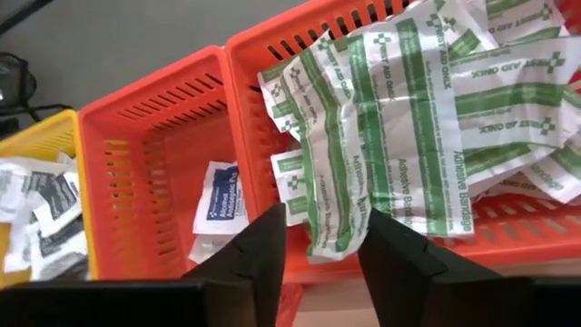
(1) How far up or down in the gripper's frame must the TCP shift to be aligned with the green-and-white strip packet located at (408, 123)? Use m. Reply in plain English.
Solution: The up/down offset of the green-and-white strip packet located at (408, 123) from the tool axis, in the gripper frame, is 0.03 m up.
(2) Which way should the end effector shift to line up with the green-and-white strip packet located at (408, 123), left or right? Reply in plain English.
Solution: Aligning the TCP with the green-and-white strip packet located at (408, 123) requires a shift to the right.
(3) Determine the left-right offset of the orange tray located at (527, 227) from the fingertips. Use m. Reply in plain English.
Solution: With respect to the gripper tips, the lateral displacement of the orange tray located at (527, 227) is 0.08 m to the right.
